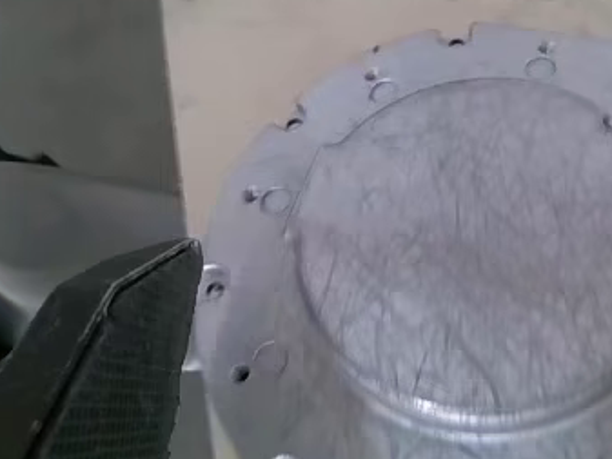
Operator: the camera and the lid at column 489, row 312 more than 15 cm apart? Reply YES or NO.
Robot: NO
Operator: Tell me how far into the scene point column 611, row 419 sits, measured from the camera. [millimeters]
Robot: Close to 86 mm.
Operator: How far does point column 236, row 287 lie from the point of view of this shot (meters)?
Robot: Looks like 0.109 m.
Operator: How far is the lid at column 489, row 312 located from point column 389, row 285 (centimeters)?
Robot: I get 1.4 cm.
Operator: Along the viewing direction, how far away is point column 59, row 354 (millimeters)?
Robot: It's 70 mm away.
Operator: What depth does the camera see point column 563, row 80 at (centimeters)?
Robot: That's 11.2 cm.
